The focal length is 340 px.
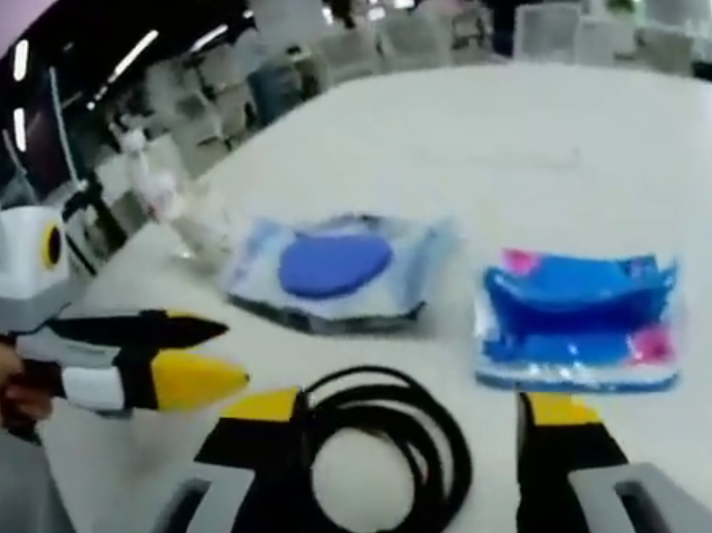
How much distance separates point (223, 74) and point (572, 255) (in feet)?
18.598

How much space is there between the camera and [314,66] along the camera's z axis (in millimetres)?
2595

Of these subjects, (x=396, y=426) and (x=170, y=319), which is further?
(x=170, y=319)

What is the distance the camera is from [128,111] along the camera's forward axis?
403.6 centimetres

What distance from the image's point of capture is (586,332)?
0.170 m

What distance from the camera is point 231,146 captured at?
304.8cm

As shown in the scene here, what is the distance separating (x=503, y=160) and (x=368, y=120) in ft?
1.073

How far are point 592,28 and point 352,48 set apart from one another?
2.120 m

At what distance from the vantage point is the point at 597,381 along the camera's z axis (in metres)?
0.150

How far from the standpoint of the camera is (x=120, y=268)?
0.486 m

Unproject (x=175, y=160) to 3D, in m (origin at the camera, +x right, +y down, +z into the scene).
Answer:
(-1.122, -0.609, 1.783)

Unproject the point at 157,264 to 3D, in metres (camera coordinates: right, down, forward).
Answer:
(-0.292, 0.002, 0.436)

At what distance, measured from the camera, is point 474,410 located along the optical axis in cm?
17.2

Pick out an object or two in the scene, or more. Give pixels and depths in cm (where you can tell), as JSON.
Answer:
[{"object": "counter", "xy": [648, 159], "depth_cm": 27.5}, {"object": "cable coil", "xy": [378, 471]}]

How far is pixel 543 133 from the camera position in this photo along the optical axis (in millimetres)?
383

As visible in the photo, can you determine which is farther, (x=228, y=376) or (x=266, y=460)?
(x=228, y=376)

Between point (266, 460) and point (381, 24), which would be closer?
point (266, 460)

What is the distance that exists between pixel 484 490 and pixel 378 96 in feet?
2.616
